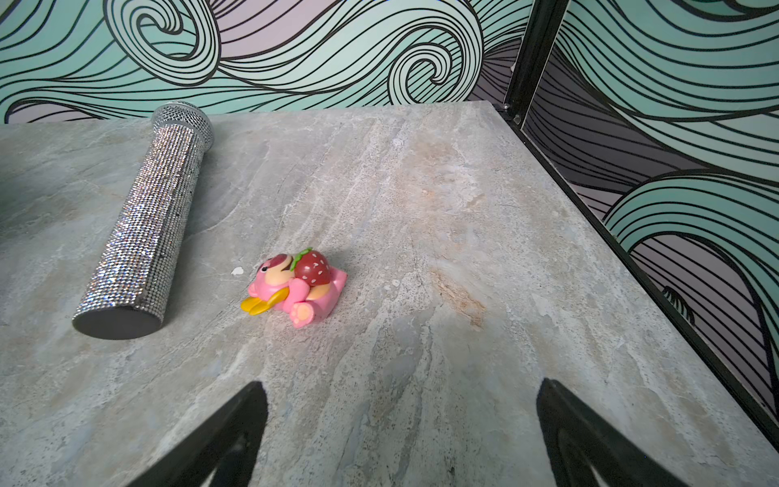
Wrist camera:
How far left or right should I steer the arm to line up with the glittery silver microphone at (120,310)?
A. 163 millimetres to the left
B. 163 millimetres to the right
A
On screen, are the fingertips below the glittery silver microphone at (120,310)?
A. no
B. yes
B
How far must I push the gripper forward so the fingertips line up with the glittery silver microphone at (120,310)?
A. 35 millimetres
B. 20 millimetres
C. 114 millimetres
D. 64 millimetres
D
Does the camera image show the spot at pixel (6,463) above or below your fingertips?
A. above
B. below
B
